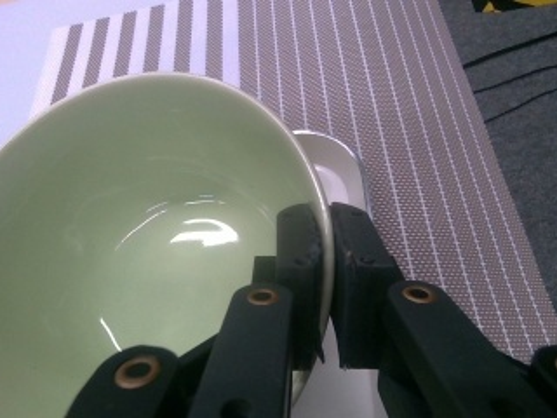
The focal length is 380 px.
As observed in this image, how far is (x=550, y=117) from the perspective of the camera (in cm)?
90.7

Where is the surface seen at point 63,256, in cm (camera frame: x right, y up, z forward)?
(-9.1, -2.0, 16.1)

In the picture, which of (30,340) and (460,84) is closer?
(30,340)

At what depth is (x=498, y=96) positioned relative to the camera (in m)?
0.96

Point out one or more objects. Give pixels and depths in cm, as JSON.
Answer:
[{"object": "bowl", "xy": [126, 253], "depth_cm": 17.4}]

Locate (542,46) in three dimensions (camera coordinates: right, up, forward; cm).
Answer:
(71.2, 44.0, 100.2)

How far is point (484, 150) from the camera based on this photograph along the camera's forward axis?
212 millimetres

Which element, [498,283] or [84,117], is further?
[498,283]

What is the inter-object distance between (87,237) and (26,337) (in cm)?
4.6

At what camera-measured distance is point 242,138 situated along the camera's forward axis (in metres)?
0.13

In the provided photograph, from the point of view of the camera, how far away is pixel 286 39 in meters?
0.24

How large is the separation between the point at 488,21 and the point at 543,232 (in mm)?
659

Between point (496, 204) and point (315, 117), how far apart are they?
0.11m

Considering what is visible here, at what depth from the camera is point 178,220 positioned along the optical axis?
0.581ft

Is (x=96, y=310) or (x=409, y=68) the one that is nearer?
(x=96, y=310)

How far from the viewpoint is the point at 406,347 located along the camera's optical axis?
0.199ft

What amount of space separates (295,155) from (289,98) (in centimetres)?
13.0

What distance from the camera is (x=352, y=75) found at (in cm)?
21.8
